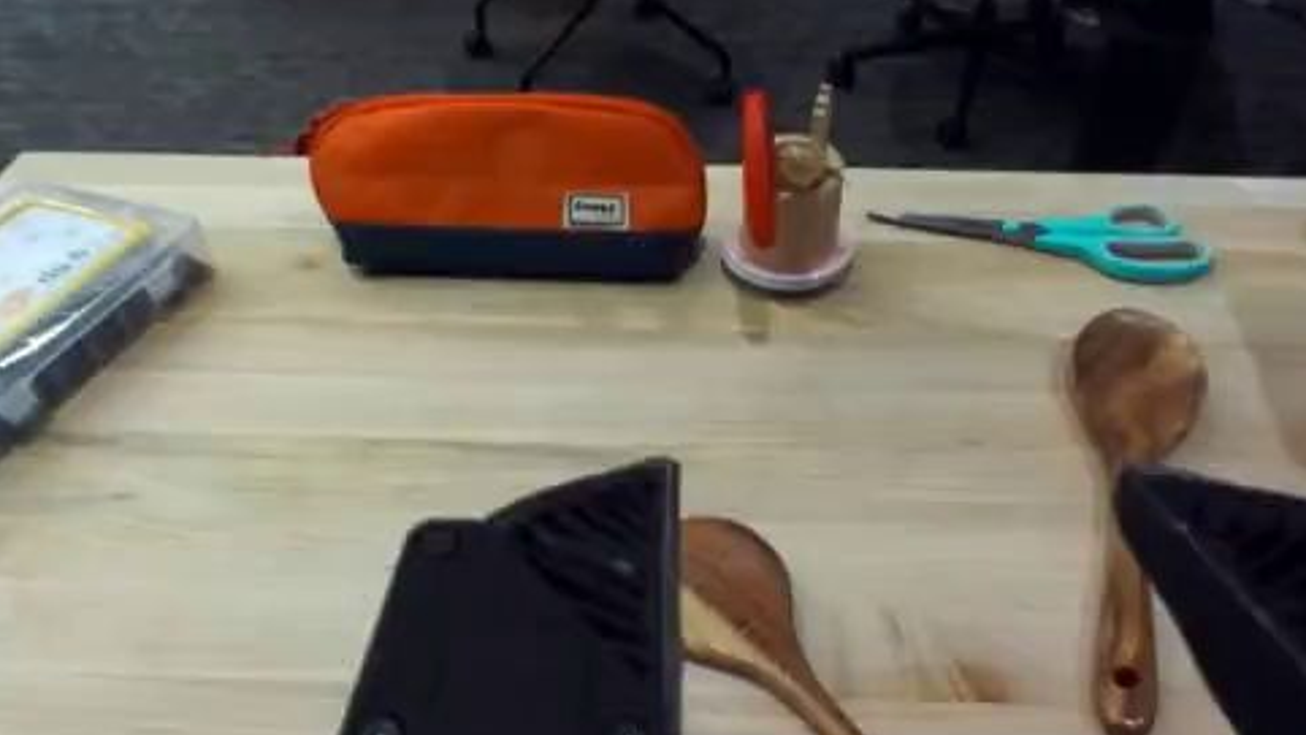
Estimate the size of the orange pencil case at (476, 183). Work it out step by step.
Actual span: about 23.4 cm
Edges: (309, 180), (704, 188)
Apparent span = sqrt((704 - 309)^2 + (188 - 180)^2) = 395 px
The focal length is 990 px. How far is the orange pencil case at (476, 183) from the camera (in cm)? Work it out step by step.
Distance from the camera = focal length * actual span / apparent span = 990 * 23.4 / 395 = 58.6 cm
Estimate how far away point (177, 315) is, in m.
0.58
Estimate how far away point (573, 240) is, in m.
0.59
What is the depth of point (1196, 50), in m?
1.66
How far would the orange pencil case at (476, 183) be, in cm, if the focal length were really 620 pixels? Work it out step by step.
Distance from the camera = focal length * actual span / apparent span = 620 * 23.4 / 395 = 36.7 cm
